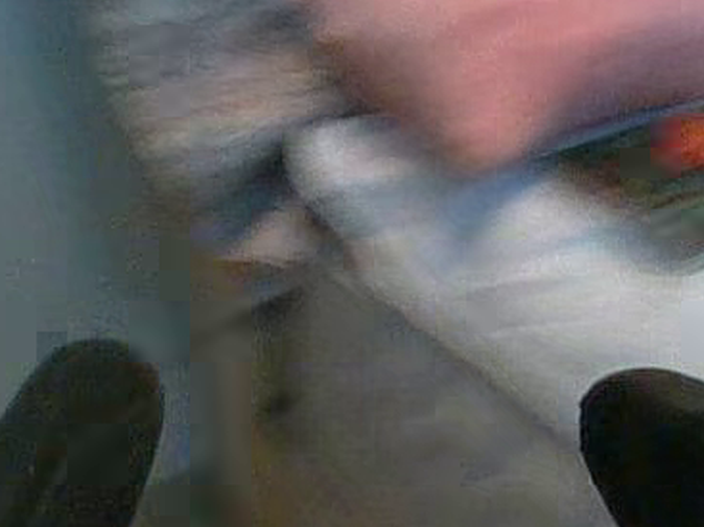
Estimate the distance that separates the surface at [493, 50] and the surface at [380, 2]. I need it in centimetres.
Answer:
Around 10.4 centimeters.
What's the camera's distance to the surface at [254, 192], in centimetres?
Answer:
Around 62.5 centimeters.
Estimate, in the real 3D scene, the distance from the surface at [304, 160] to the surface at [532, 393]. I need it in centimetres.
Answer:
Around 25.8 centimeters.
Of the two, the surface at [493, 50] and the surface at [45, 487], which is closest to the camera?
Answer:
The surface at [45, 487].
depth from camera for the surface at [576, 142]
I need it in centimetres.
Answer:
Around 54.9 centimeters.
What is the true 3D distance from the surface at [576, 142] to the surface at [45, 487], in centimetres?
Answer:
Around 52.5 centimeters.
